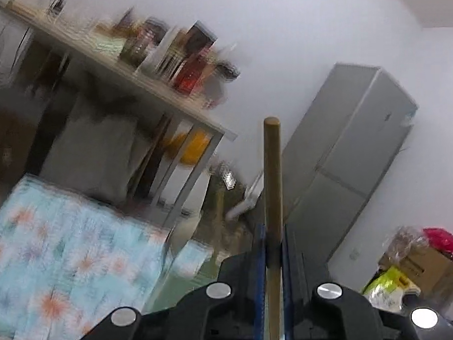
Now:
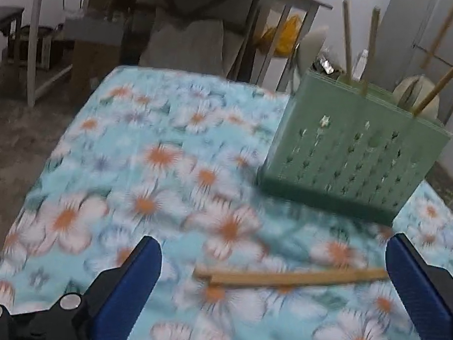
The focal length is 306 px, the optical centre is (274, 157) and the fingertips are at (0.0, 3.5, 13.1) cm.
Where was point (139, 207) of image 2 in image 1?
out of view
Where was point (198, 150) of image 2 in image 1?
[83, 302]
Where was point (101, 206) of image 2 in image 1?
out of view
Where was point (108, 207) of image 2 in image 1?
out of view
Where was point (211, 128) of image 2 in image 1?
[96, 278]
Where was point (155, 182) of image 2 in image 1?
[48, 331]
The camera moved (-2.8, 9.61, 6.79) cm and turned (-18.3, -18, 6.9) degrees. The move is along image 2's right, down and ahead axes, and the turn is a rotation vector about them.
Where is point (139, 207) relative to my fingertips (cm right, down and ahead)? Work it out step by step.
Same point in image 1: out of view, so can't triangulate
Depth ≈ 22.5 cm
Right of the camera ≈ -10.8 cm
Down from the camera ≈ 4.0 cm
From the fingertips = (right, down, depth) − fingertips = (-10.8, 4.0, 22.5) − (0.0, 3.5, 13.1) = (-10.8, 0.5, 9.4) cm
Between the fingers? no
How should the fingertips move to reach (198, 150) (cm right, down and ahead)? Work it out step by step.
Same point in image 1: (83, 302)
Lens distortion: too large to triangulate
Depth ≈ 32.7 cm
Right of the camera ≈ -8.3 cm
Down from the camera ≈ -0.8 cm
From the fingertips = (right, down, depth) − fingertips = (-8.3, -0.8, 32.7) − (0.0, 3.5, 13.1) = (-8.3, -4.3, 19.6) cm
Between the fingers? no
